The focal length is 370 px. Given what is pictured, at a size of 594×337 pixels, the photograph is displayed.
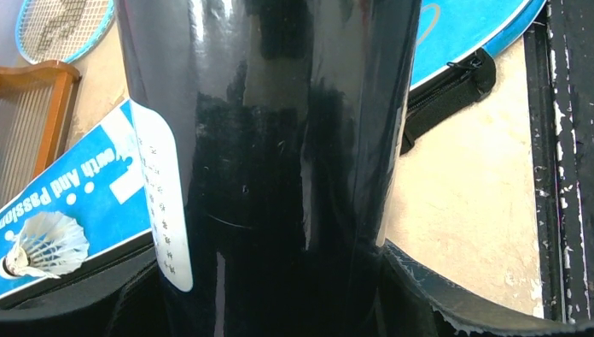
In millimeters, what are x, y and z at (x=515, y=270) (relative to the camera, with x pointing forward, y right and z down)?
(239, 146, 68)

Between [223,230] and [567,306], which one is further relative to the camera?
[567,306]

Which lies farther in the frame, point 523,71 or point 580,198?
point 523,71

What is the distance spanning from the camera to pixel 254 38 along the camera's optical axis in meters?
0.060

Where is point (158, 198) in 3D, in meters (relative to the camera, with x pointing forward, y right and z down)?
(0.080, -0.030, 0.007)

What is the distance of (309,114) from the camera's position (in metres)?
0.065

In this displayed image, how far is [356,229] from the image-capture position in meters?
0.081

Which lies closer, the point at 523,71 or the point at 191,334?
the point at 191,334

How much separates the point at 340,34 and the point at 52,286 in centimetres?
43.0

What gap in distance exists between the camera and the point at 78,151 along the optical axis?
1.356 feet

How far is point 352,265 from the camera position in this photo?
85 millimetres

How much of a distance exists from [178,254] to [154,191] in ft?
0.050

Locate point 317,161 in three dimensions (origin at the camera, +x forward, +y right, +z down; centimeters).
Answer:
(6.9, 0.4, -0.1)

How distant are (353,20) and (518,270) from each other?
0.243 m

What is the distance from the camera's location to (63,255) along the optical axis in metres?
0.369

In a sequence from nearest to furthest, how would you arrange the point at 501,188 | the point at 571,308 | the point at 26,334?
1. the point at 26,334
2. the point at 571,308
3. the point at 501,188

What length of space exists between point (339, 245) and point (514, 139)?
9.36 inches

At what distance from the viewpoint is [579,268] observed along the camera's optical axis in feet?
0.732

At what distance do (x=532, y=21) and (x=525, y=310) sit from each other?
0.686ft

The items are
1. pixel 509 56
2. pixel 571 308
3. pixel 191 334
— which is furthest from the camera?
pixel 509 56

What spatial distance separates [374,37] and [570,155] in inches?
9.70

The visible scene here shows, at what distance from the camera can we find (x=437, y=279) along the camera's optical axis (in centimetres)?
10.1

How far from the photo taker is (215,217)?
0.073 metres
